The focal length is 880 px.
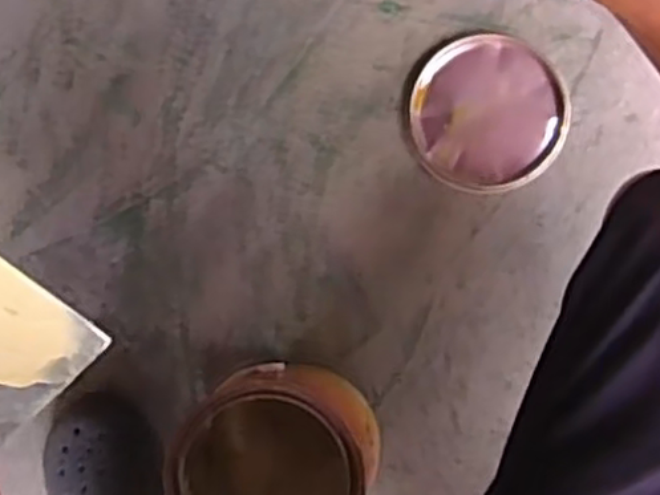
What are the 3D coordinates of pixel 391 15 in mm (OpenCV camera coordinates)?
(59, -225, 854)

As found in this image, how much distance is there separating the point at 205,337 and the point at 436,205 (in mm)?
257

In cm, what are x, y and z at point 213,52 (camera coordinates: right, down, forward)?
(-11.5, -19.2, 87.2)

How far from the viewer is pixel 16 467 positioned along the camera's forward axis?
864 millimetres

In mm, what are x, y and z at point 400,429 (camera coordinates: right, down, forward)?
(67, 172, 835)

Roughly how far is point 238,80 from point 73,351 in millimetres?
545

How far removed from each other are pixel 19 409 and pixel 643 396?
37.5 cm

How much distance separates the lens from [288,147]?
2.822 ft

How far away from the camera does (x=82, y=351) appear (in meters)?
0.366

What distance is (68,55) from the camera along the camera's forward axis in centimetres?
88.8

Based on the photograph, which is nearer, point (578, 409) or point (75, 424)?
point (578, 409)

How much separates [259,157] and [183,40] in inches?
5.44

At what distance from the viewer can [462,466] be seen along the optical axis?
819 millimetres

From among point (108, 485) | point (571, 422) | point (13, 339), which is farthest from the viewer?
point (108, 485)

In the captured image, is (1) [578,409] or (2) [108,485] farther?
(2) [108,485]

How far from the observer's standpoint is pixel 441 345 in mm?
833

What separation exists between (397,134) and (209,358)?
28.3 centimetres

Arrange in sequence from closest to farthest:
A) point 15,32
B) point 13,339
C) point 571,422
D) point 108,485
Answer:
point 13,339 < point 571,422 < point 108,485 < point 15,32

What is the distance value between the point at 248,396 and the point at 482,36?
15.83 inches

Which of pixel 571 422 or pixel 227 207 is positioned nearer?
pixel 571 422

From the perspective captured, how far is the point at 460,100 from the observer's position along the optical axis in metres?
0.831

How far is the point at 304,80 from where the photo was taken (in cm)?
85.9

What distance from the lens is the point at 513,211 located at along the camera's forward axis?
0.827m
